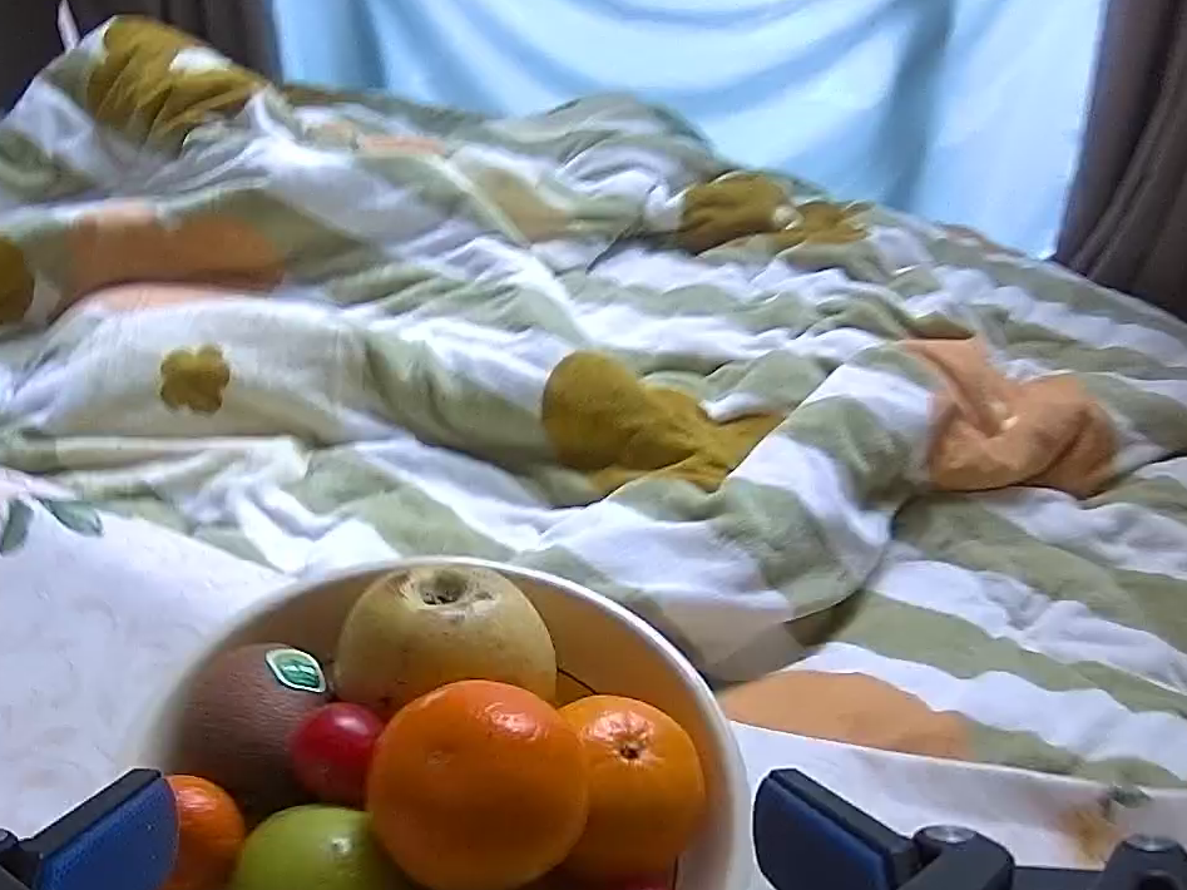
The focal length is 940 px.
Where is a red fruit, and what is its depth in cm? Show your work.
Location: (330, 747)
Edge pixels: (319, 800), (344, 703)
Size in the image = √((344 - 319)² + (800 - 703)²) = 100 px
Physical size ≈ 2.9 cm
Distance from the camera = focal length × physical size / size in the image = 940 × 2.9 / 100 = 27.3 cm
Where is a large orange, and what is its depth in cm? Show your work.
Location: (476, 775)
Edge pixels: (367, 788), (585, 788)
Size in the image = 585 - 367 = 218 px
Physical size ≈ 5.6 cm
Distance from the camera = focal length × physical size / size in the image = 940 × 5.6 / 218 = 24.1 cm
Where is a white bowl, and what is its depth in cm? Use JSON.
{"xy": [608, 644], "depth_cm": 32.5}
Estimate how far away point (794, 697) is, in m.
0.524
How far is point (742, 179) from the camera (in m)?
1.058
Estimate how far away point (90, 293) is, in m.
0.898
